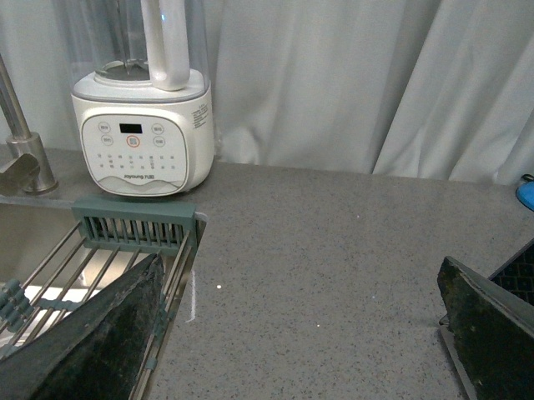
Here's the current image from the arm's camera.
[request] Where do I need to move, side to side and up and down, to be pointing at the laptop at 522,271?
[reply] 21.0 centimetres right, 12.4 centimetres down.
[request] left or right to line up w/ the white blender at 146,125?
[reply] Left.
[request] Along the approach axis only, how far from the fingertips to the white blender at 146,125?
[reply] About 37.4 centimetres.
